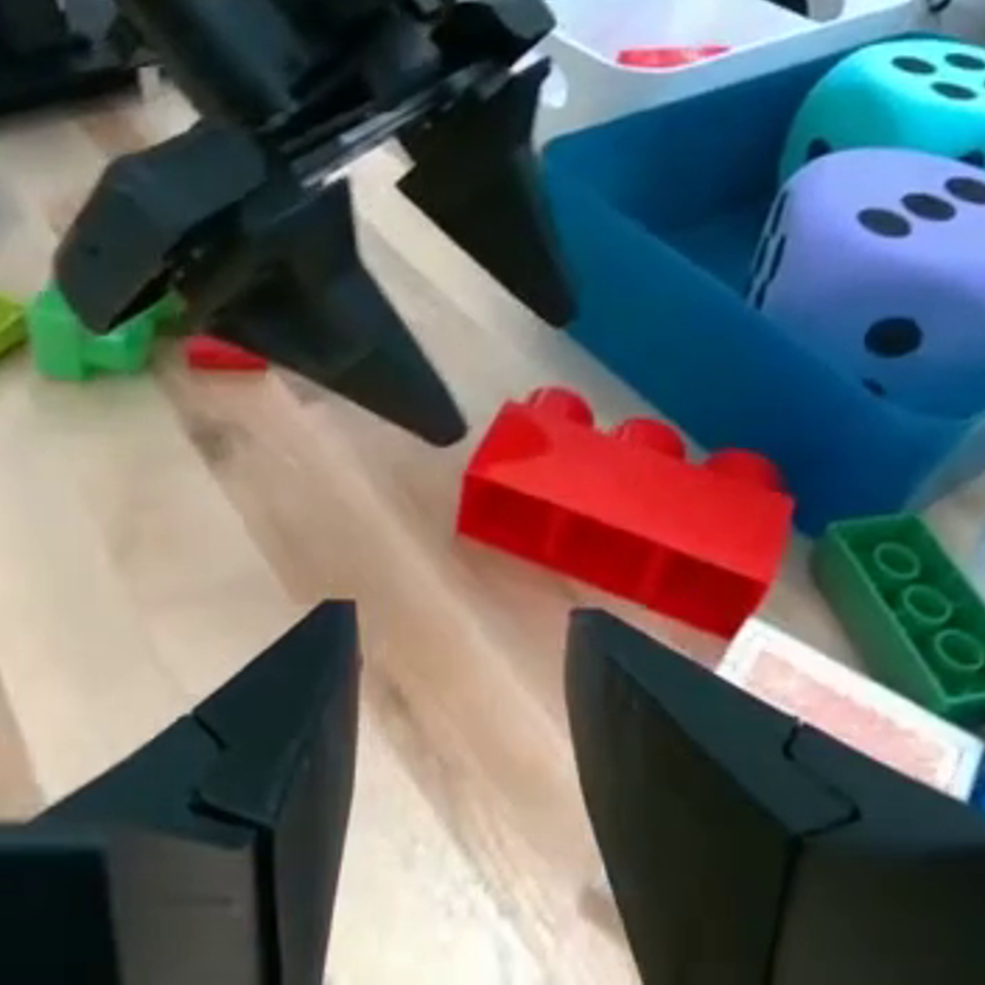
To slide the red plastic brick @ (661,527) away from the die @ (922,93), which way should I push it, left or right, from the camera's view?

Left

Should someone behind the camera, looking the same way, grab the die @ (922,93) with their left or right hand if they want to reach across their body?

Left

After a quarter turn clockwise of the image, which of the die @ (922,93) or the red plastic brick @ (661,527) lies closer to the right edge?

The die

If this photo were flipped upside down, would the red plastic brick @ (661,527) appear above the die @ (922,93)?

Yes

